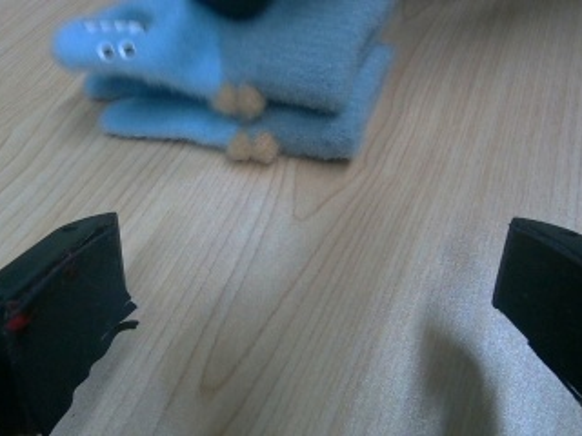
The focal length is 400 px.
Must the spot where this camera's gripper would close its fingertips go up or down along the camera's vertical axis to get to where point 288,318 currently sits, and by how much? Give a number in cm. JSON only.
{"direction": "down", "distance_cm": 2.1}

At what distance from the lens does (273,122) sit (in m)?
0.141

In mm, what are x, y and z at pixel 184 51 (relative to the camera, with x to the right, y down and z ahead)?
(-36, -56, 132)

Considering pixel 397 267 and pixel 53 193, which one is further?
pixel 53 193

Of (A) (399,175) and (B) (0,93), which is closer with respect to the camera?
(A) (399,175)

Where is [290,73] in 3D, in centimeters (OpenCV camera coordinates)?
(0.0, -4.8, 13.0)

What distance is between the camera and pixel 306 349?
0.352 ft

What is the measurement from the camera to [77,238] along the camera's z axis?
2.79 inches

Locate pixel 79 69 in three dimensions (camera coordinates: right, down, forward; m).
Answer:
(-0.072, -0.051, 0.131)

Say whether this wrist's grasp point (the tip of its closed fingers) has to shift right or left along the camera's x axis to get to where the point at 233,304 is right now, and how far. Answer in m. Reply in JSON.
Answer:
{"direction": "left", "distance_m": 0.021}

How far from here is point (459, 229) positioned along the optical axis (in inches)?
4.98

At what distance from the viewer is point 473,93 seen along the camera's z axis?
162 mm

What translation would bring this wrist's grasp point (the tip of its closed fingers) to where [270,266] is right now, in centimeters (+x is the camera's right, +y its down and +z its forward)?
(-1.1, 0.7, 0.8)

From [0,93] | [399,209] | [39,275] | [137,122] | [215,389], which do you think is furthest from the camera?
[0,93]

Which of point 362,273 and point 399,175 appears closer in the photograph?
point 362,273

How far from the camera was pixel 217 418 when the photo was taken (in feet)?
0.322

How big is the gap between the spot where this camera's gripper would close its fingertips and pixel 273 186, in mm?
33

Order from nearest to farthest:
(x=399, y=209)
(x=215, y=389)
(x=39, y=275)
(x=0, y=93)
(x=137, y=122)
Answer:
(x=39, y=275)
(x=215, y=389)
(x=399, y=209)
(x=137, y=122)
(x=0, y=93)

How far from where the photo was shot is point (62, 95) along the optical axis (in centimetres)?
17.4

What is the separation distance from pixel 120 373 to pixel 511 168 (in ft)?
0.462

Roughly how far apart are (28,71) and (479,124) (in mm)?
206

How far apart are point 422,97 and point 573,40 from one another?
0.257 ft

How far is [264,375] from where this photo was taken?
0.340ft

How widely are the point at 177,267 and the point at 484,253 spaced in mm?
94

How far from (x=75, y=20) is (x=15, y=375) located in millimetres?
220

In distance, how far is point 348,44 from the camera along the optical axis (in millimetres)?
129

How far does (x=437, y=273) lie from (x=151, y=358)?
0.280 feet
